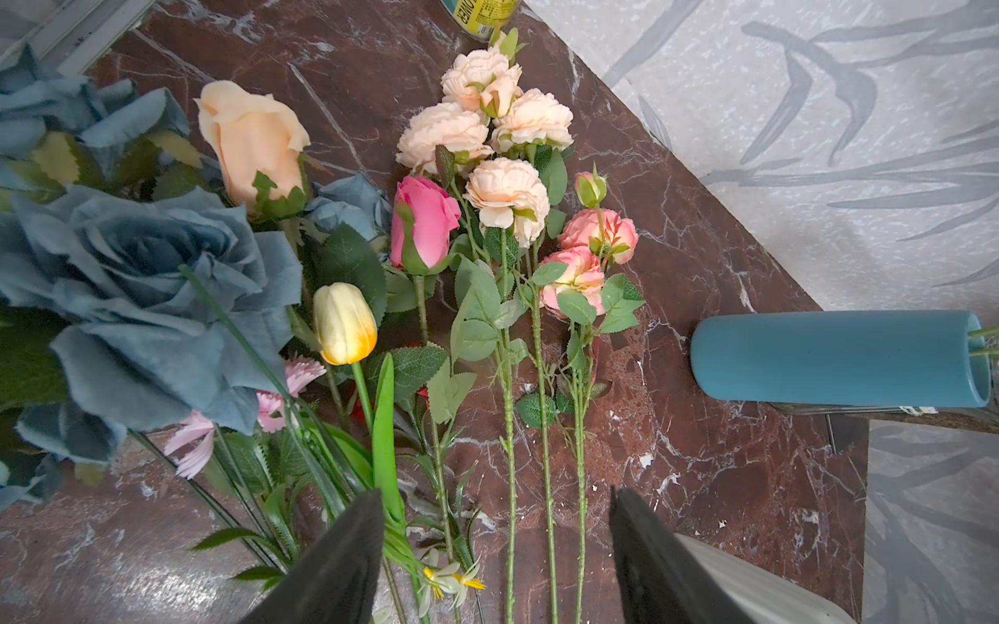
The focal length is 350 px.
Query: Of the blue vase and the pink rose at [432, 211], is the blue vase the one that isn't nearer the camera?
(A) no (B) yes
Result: B
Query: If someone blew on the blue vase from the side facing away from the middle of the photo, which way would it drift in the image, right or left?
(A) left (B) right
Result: A
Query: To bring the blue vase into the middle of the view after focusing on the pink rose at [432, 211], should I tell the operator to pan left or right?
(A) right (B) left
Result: A
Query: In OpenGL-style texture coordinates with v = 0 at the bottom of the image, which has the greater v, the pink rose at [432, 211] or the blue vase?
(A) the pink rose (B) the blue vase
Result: A
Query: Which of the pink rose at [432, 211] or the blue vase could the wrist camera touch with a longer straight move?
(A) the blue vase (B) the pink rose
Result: A
